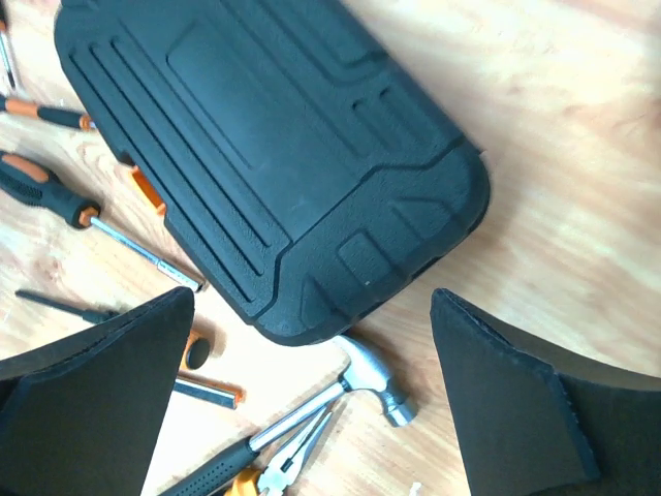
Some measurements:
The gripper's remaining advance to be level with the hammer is 13 millimeters.
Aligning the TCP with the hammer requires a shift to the right.
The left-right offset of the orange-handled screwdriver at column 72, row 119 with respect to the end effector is 182 millimeters to the left.
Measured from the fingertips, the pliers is 153 millimeters away.
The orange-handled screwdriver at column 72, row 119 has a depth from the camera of 294 millimeters.
